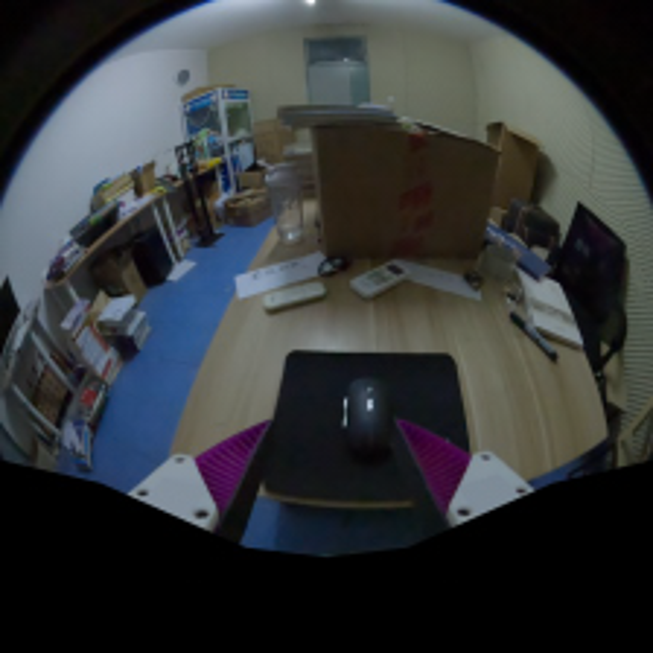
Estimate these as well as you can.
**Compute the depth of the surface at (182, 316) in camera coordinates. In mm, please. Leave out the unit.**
1580

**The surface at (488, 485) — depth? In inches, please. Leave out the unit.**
2.8

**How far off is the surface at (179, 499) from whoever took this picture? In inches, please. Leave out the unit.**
2.6

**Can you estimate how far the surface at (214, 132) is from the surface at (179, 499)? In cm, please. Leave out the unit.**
370.5

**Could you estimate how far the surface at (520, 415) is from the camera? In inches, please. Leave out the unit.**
11.1

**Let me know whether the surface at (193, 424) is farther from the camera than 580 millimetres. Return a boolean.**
false

